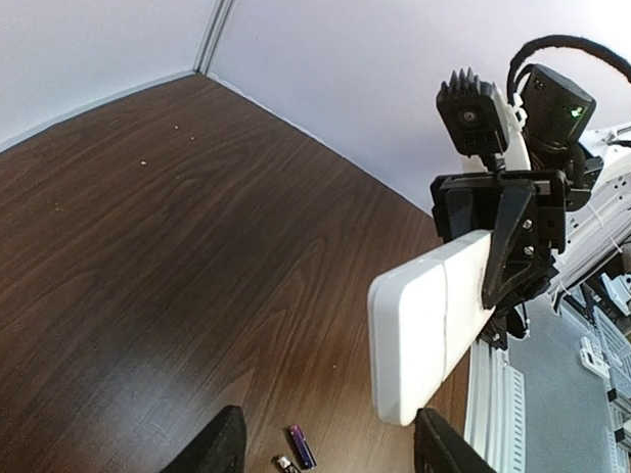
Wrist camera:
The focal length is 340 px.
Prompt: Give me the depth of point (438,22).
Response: Around 20.7 inches

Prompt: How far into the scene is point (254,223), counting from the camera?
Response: Around 17.4 inches

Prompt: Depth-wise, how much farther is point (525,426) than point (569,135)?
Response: Around 6.9 inches

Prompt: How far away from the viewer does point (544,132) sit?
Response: Around 8.8 inches

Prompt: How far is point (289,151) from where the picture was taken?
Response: Around 23.6 inches

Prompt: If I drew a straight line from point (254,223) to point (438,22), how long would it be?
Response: Around 19.4 inches

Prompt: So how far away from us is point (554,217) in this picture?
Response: Around 7.7 inches

